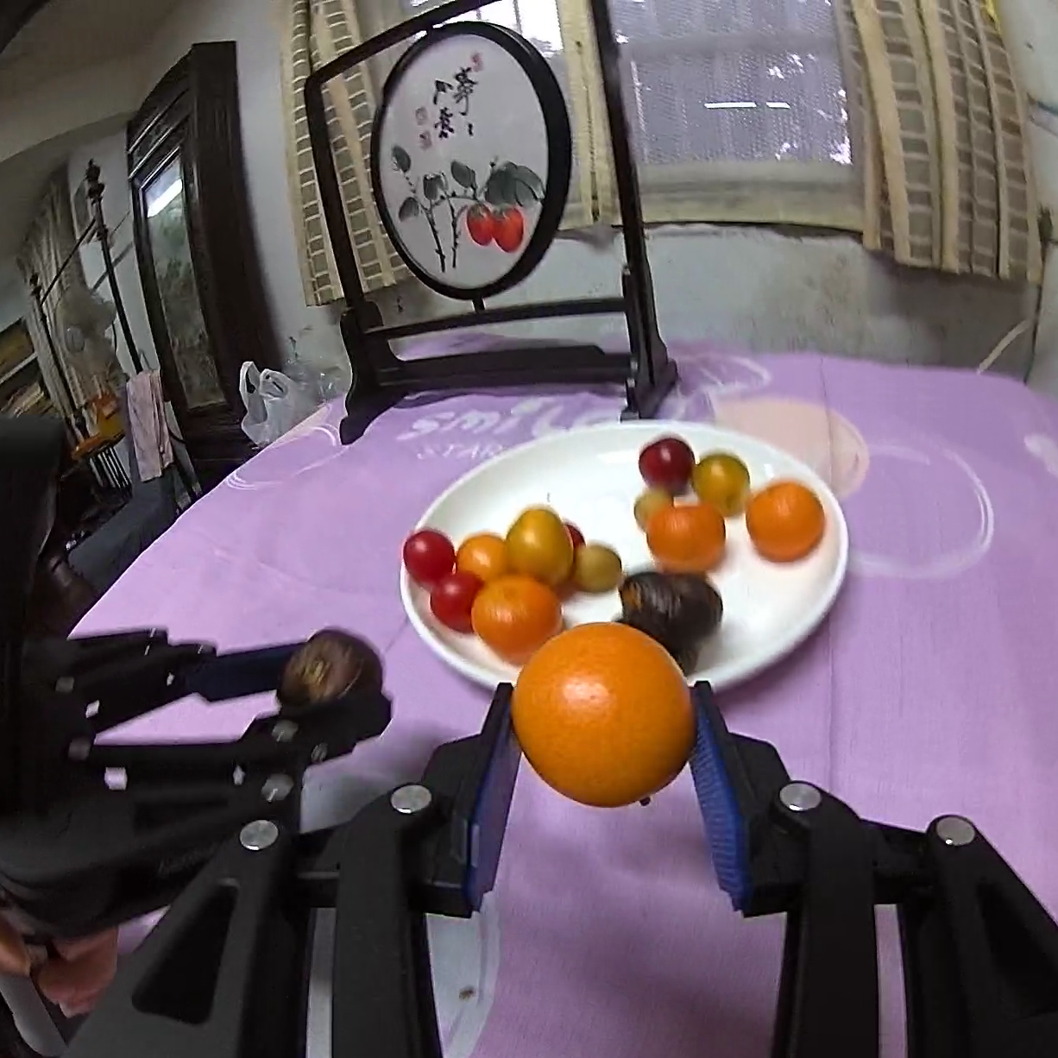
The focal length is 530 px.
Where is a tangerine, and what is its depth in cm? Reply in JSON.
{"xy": [602, 714], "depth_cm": 9.7}
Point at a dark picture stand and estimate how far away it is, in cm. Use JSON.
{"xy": [381, 380], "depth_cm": 57.8}
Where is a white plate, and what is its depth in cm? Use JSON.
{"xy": [582, 473], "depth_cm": 39.1}
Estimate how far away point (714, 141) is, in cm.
78.9
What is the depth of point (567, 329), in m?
1.11
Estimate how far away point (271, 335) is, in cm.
134.9
